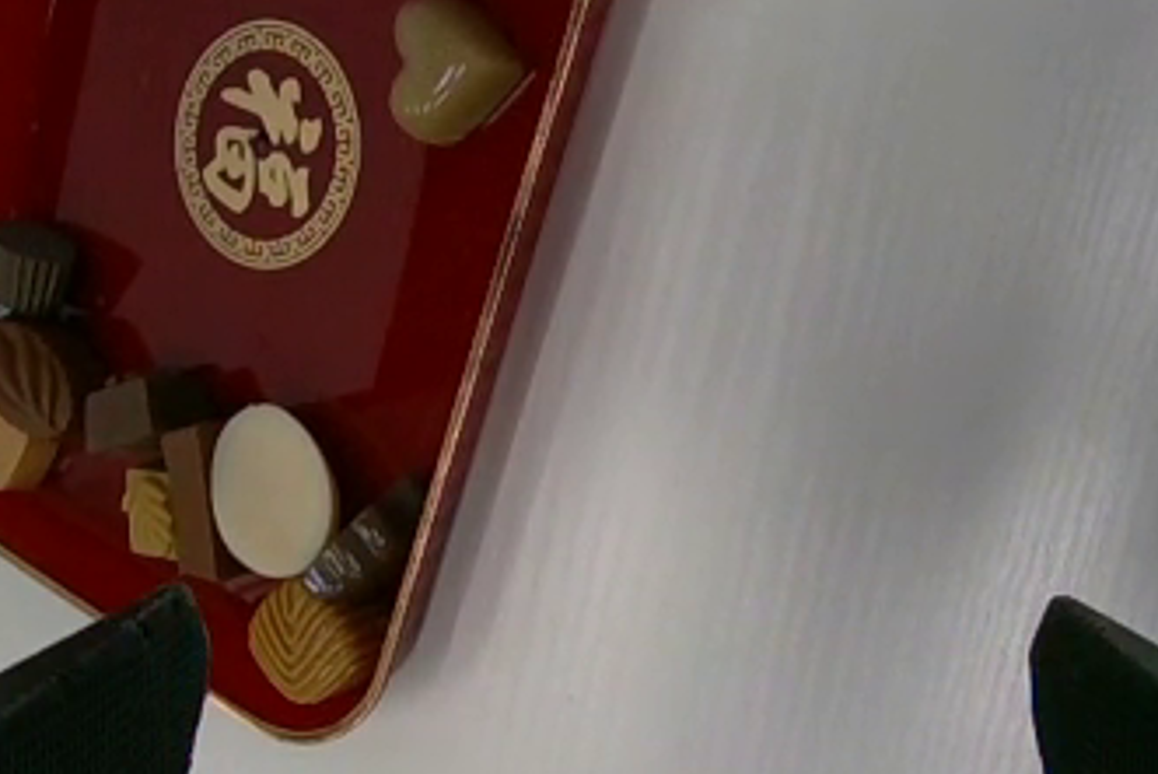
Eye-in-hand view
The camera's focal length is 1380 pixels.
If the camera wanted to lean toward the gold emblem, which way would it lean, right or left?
left

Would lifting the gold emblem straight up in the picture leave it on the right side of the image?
no

